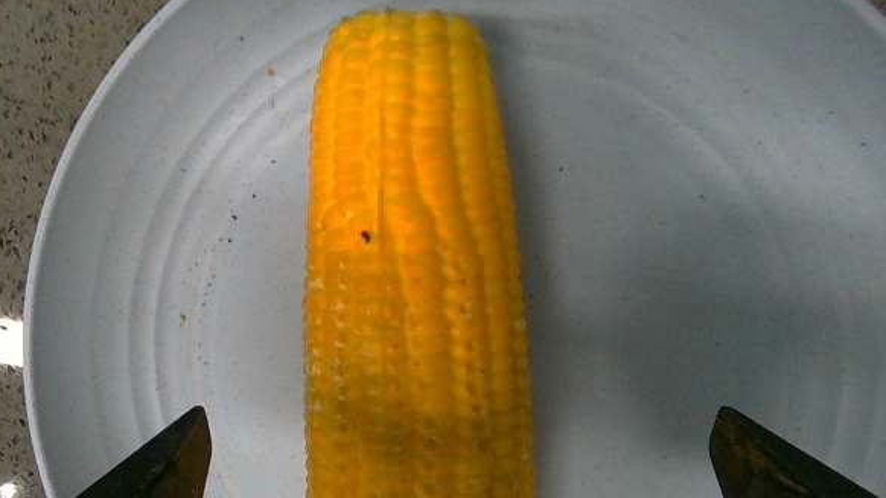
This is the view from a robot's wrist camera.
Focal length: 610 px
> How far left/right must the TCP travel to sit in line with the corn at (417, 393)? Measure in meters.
left 0.005 m
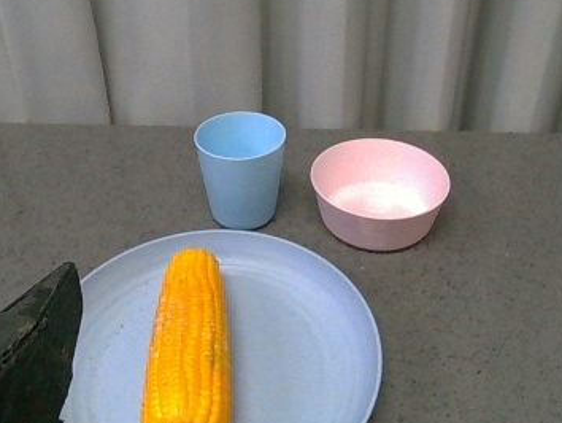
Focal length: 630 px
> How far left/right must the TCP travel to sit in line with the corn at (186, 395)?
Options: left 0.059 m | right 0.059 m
left 0.059 m
